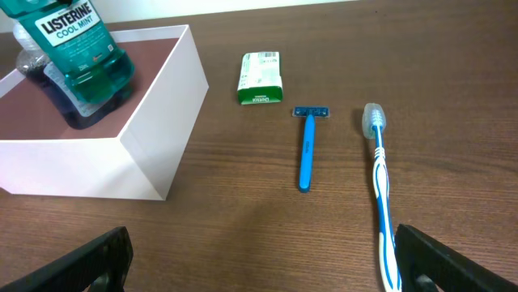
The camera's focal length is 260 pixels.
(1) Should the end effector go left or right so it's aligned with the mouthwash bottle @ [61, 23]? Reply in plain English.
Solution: From the hand's current position, the mouthwash bottle @ [61, 23] is to the left.
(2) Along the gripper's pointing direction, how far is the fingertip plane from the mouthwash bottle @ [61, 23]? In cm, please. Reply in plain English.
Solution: Along the tool axis, the mouthwash bottle @ [61, 23] sits beyond the tool tip by 20.5 centimetres.
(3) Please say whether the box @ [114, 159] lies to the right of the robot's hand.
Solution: nope
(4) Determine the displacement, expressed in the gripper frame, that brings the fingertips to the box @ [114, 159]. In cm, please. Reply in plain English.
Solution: Measured from the fingertips in the gripper's frame, the box @ [114, 159] lies 11.7 centimetres to the left, 2.8 centimetres down and 11.7 centimetres forward.
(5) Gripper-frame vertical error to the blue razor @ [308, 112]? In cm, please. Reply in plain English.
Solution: For the arm to point straight at the blue razor @ [308, 112], its up/down shift in the gripper frame is 2.3 centimetres down.
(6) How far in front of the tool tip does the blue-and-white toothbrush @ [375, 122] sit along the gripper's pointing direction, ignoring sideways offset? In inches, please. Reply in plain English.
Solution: The fingertips would draw level with the blue-and-white toothbrush @ [375, 122] after a forward move of 7.2 inches.
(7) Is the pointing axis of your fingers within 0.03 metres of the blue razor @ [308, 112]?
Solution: nope
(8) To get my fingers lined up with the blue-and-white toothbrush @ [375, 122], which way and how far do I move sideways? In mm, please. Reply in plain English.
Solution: Lining my fingers up with the blue-and-white toothbrush @ [375, 122] takes a sideways move of 120 millimetres to the right.
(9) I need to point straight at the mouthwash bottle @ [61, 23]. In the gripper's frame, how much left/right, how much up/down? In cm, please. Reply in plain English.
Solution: To line the gripper up with the mouthwash bottle @ [61, 23] in its own frame, it should move 19.1 centimetres to the left and 7.4 centimetres up.
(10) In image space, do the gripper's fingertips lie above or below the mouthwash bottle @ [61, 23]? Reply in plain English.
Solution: The gripper's fingertips appear below the mouthwash bottle @ [61, 23] in the picture.
